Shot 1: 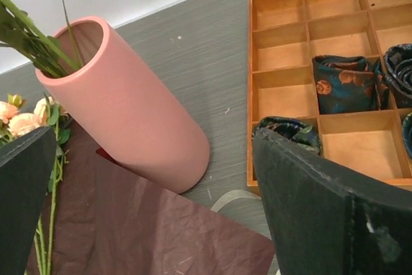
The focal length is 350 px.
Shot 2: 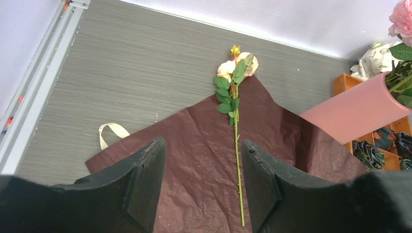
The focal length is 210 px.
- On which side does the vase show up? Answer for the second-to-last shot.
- left
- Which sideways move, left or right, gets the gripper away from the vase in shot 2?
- left
